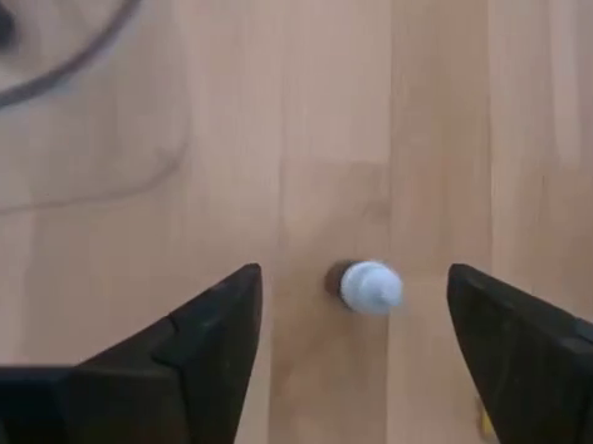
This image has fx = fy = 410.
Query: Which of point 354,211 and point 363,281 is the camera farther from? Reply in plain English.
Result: For point 354,211 versus point 363,281, the deeper object is point 354,211.
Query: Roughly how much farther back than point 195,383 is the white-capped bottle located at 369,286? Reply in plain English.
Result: The difference in camera distance, the white-capped bottle located at 369,286 minus point 195,383, is 7.5 centimetres.
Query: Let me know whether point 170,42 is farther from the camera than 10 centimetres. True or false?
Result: True
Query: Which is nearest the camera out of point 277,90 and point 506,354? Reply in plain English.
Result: Comparing how far point 277,90 and point 506,354 are from the camera, the nearer is point 506,354.
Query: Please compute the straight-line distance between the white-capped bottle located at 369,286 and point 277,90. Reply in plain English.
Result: Measured in 3D, the distance from the white-capped bottle located at 369,286 to point 277,90 is 9.2 centimetres.
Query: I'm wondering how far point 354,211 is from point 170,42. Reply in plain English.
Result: Point 170,42 and point 354,211 are 10.5 centimetres apart.
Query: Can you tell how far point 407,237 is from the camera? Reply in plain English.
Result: The z-distance from the camera to point 407,237 is 17.4 centimetres.
